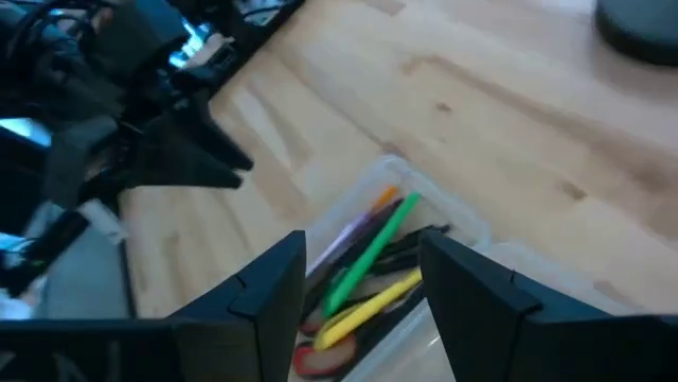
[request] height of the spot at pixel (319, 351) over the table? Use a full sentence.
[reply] The spot at pixel (319, 351) is 1.6cm above the table.
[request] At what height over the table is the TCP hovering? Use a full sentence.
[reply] To bring its tips level with the table, the hand must descend 19.3cm.
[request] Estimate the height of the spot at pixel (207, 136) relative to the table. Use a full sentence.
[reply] The spot at pixel (207, 136) is 14.0cm above the table.
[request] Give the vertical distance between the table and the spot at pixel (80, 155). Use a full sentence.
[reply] The spot at pixel (80, 155) is 22.1cm above the table.
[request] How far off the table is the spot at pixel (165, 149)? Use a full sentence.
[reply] The spot at pixel (165, 149) is 17.2cm above the table.
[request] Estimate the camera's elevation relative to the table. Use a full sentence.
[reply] The camera is 29.0cm above the table.
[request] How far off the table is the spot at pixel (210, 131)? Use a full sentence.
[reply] Measured up from the table, the spot at pixel (210, 131) is at 14.2cm.
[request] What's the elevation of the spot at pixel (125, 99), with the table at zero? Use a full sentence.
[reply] The spot at pixel (125, 99) is 20.5cm above the table.
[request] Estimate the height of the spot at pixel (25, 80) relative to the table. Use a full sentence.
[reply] Measured up from the table, the spot at pixel (25, 80) is at 24.5cm.
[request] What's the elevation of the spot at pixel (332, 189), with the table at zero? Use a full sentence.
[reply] Measured up from the table, the spot at pixel (332, 189) is at 0.0cm.
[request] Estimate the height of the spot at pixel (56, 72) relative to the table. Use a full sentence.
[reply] Measured up from the table, the spot at pixel (56, 72) is at 23.8cm.
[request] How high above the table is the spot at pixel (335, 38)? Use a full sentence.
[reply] Measured up from the table, the spot at pixel (335, 38) is at 0.0cm.
